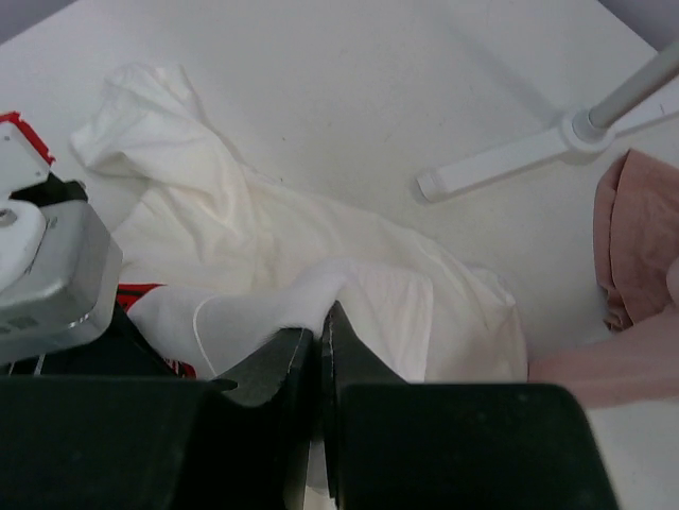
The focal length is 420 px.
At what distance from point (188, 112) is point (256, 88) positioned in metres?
0.08

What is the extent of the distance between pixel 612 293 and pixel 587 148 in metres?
0.15

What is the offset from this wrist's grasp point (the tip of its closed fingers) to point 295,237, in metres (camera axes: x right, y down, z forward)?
(-0.038, -0.041, 0.271)

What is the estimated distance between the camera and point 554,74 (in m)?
0.47

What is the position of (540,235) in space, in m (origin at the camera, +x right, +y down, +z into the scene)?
(0.204, -0.026, 0.421)

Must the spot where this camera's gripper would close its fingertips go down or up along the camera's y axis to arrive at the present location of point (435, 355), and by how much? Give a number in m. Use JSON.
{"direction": "down", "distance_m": 0.072}

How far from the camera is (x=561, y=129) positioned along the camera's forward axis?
1.388 ft

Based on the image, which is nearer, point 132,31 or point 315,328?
point 315,328

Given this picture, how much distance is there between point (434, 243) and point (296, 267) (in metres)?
0.14

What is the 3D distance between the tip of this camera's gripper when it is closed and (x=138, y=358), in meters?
0.15

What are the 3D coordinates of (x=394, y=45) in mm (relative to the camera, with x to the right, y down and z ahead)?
(63, -249, 476)

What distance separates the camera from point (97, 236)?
14.3 centimetres

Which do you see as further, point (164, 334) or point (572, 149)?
point (572, 149)

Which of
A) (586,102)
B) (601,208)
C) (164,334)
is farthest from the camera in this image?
(586,102)

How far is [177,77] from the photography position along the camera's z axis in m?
0.46

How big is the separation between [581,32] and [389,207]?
1.045ft

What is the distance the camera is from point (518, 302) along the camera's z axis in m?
0.40

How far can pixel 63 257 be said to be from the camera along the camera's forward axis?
0.13 metres

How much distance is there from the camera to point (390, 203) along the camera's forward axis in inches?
16.89

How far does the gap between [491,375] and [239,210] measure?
0.29 meters

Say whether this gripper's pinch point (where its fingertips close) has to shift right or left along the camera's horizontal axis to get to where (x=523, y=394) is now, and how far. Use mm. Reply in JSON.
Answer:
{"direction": "right", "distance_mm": 21}

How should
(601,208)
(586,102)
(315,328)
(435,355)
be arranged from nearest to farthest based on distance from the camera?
1. (315,328)
2. (435,355)
3. (601,208)
4. (586,102)

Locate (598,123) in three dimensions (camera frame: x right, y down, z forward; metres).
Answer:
(0.251, -0.133, 0.398)

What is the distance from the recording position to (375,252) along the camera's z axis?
0.42 m

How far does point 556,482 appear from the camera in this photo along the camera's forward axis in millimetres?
29

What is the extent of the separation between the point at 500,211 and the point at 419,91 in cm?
16.1

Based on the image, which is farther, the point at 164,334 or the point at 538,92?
the point at 538,92
